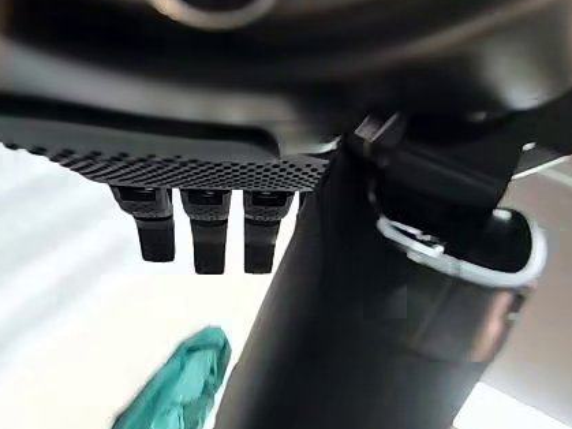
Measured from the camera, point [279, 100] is 6.0 cm away.
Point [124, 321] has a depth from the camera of 33.2 cm.
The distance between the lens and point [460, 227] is 6.7 cm.
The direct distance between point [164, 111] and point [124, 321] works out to 31.5 cm.
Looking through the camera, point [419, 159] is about 6.5 cm away.
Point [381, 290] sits 6.6 cm from the camera.
